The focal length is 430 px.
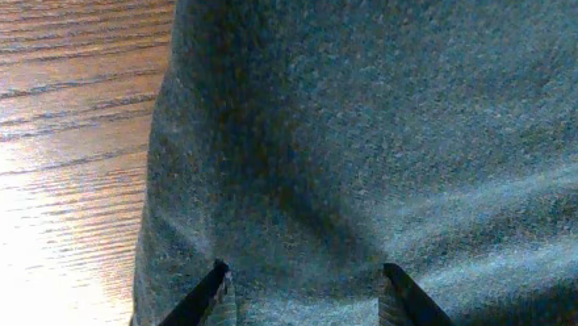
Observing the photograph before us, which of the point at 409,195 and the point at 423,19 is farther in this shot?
the point at 409,195

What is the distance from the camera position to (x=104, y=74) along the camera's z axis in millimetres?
105

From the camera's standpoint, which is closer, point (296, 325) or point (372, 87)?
point (372, 87)

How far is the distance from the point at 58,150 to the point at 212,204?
0.137ft

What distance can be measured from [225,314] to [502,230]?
3.80 inches

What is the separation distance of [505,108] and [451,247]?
0.050m

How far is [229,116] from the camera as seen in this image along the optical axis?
0.336 feet

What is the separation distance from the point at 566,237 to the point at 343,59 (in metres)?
0.103

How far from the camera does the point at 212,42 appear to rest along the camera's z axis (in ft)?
0.307

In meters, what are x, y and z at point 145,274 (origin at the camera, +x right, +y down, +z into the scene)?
(-0.042, 0.033, 0.131)

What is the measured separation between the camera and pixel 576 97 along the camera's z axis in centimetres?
11.2

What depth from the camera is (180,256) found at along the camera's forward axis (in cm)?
12.3

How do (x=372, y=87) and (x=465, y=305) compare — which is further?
(x=465, y=305)

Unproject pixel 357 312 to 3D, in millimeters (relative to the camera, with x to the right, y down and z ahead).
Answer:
(22, 47, 136)

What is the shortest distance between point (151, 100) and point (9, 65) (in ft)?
0.104

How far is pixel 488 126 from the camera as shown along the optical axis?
112mm

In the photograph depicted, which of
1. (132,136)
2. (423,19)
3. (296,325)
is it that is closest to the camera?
(423,19)

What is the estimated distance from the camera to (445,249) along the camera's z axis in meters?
0.136

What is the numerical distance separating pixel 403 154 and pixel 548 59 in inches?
1.74

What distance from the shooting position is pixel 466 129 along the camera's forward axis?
111 millimetres

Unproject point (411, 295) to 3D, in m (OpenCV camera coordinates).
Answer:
(0.022, 0.024, 0.077)

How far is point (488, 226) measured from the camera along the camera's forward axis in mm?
136

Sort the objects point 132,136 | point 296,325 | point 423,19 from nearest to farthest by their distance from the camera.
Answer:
1. point 423,19
2. point 132,136
3. point 296,325
